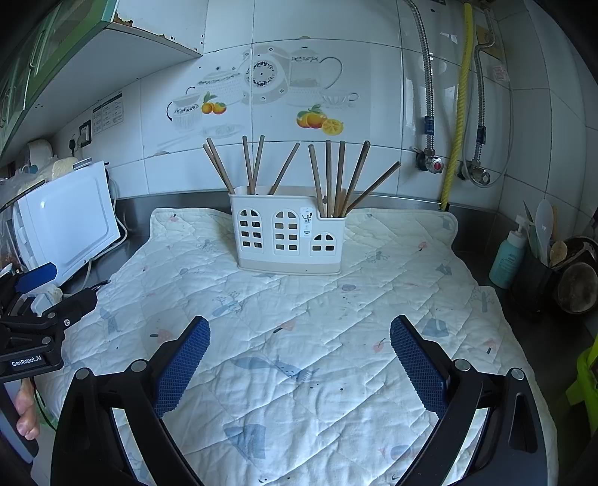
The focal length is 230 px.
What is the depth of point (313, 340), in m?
0.280
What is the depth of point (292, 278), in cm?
39.7
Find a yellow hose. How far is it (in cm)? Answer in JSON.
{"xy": [462, 93], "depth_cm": 29.1}
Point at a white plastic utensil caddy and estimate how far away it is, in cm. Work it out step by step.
Position in the image: (281, 233)
Endpoints: (234, 230), (344, 230)
Size in the image = 344 - 234 = 110 px
Physical size ≈ 18.7 cm
Depth = focal length · physical size / size in the image = 230 · 18.7 / 110 = 39.1 cm
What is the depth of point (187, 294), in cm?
35.3
